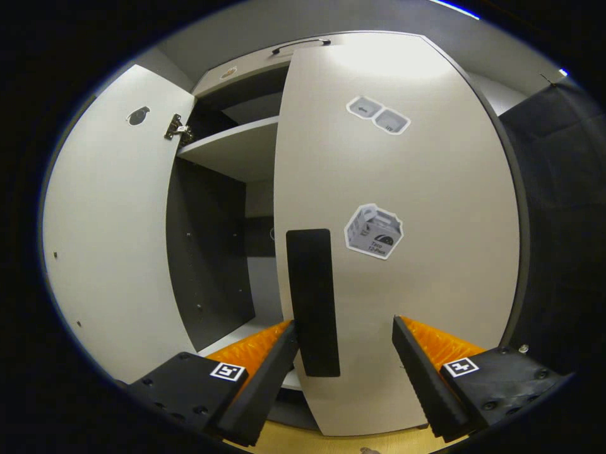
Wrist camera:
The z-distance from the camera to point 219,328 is 14.7 inches.
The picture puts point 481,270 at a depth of 4.8 inches.
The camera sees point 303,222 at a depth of 6.5 inches.
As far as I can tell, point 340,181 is 6.3 inches from the camera.
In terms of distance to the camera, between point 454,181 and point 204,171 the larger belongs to point 204,171.
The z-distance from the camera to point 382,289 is 5.7 inches.
